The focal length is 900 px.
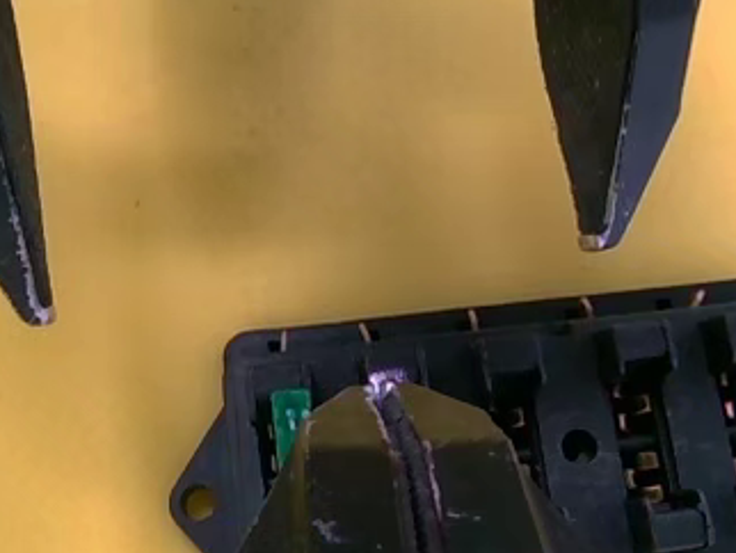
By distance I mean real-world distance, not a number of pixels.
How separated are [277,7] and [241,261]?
0.048 meters

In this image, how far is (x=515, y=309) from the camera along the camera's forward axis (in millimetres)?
137

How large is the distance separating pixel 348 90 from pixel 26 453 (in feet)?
0.268

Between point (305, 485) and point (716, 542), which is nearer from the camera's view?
point (305, 485)

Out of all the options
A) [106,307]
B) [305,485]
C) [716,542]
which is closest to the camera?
[305,485]

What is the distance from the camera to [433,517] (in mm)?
68

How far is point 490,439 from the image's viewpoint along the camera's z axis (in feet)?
0.263

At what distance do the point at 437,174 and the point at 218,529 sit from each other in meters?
0.070

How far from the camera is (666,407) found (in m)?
0.121

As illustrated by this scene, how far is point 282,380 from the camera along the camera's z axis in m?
0.125

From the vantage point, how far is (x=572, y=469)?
0.391 ft

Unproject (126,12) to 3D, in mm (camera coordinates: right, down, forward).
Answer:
(-43, -47, 157)

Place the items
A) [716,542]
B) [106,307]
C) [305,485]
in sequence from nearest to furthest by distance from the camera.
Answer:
[305,485] → [716,542] → [106,307]

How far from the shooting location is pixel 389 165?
155mm

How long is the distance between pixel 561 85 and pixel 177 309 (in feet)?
0.223

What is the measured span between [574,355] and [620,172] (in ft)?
0.085

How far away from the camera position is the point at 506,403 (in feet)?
0.408

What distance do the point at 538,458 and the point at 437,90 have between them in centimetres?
6.9

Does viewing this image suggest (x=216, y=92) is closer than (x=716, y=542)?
No

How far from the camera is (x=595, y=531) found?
11.7 cm

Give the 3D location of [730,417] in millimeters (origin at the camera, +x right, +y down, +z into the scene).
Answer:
(49, 19, 123)

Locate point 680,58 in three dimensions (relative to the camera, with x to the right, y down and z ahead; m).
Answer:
(0.037, -0.026, 0.110)
